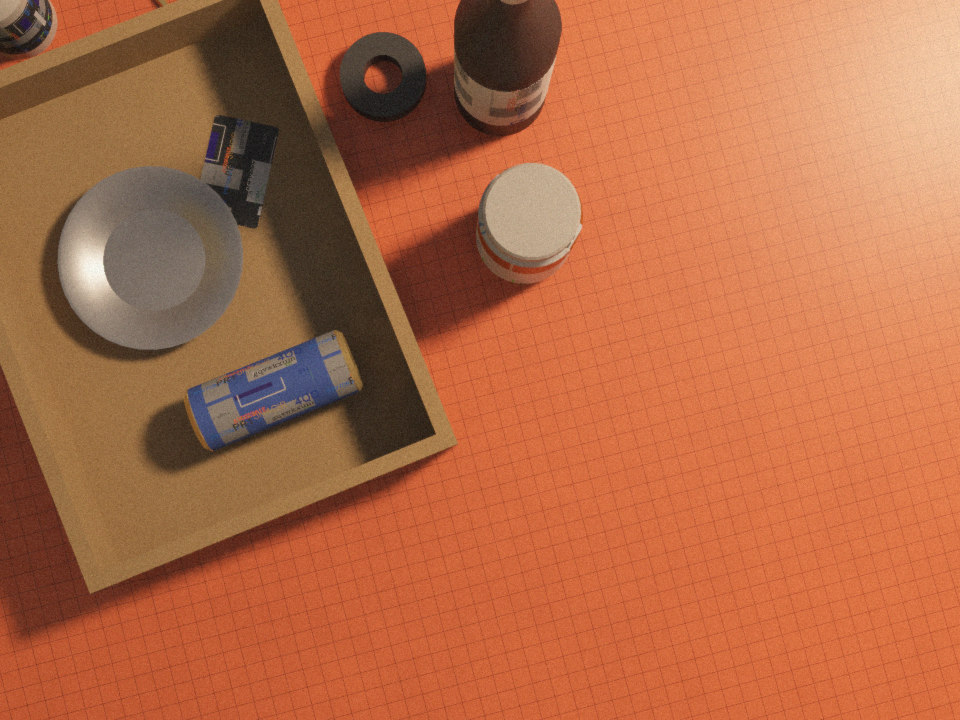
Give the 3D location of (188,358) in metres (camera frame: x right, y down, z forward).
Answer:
(-0.237, -0.001, 1.207)

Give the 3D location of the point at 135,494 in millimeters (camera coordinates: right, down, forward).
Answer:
(-278, 109, 1199)

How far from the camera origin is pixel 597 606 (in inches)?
47.34

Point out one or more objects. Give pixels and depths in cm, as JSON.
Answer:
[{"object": "plate", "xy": [150, 257], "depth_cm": 120.8}]

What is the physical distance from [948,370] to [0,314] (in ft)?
2.485

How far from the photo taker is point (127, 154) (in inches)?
47.91

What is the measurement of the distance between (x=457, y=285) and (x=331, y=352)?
0.127m

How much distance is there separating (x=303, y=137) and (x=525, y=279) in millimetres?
220

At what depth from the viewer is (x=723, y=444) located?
1.213 metres

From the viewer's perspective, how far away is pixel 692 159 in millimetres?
1227

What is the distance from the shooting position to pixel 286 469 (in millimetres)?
1202

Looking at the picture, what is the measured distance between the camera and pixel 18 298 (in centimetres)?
120.8

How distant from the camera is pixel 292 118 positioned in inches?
48.08

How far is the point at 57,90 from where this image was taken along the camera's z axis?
1.203 m

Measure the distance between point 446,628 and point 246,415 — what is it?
237 millimetres
